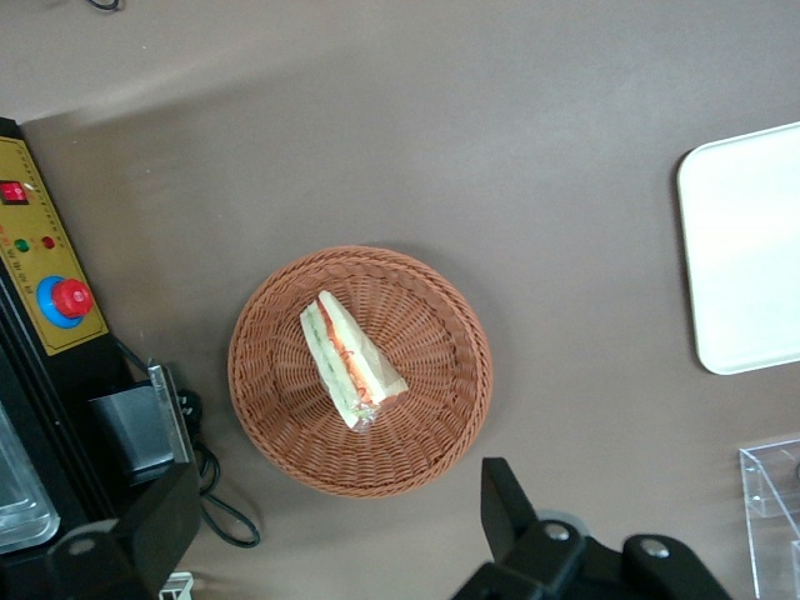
If someone claimed the basket near [404, 305] is smaller than the sandwich near [359, 378], would they be in error?
A) yes B) no
A
Lit by the same flash from equal distance, which of the sandwich near [359, 378] or the basket near [404, 305] would block more of the light?
A) the basket B) the sandwich
A
